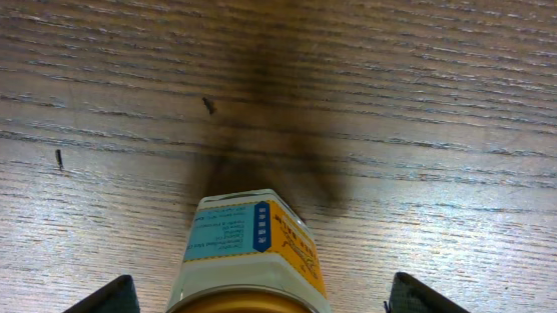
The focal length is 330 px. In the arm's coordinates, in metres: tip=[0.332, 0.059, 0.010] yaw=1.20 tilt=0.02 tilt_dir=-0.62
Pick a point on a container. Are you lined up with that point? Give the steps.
Container: at (248, 305)
Going straight down, the gripper lands at: (263, 244)
Offset right in the picture: about -0.002 m
Offset up in the picture: about 0.022 m, after correcting for the viewing angle (in raw pixels, the point is below the landing spot)
Picture right, in the arm's axes = (cos(yaw), sin(yaw)) = (cos(1.20), sin(1.20)) = (0.362, 0.932)
Picture up, in the arm's axes = (-sin(yaw), cos(yaw)) = (-0.932, 0.362)
Move = offset right * picture right + offset up * picture up = -0.002 * (0.362, 0.932) + 0.022 * (-0.932, 0.362) = (-0.021, 0.006) m
Goal = tip + move = (0.332, 0.059) + (-0.021, 0.006) = (0.311, 0.065) m
Distance to move = sqrt((-0.021)^2 + 0.006^2) = 0.022 m
Lined up (within 0.02 m)? 0.022 >= 0.02, so no
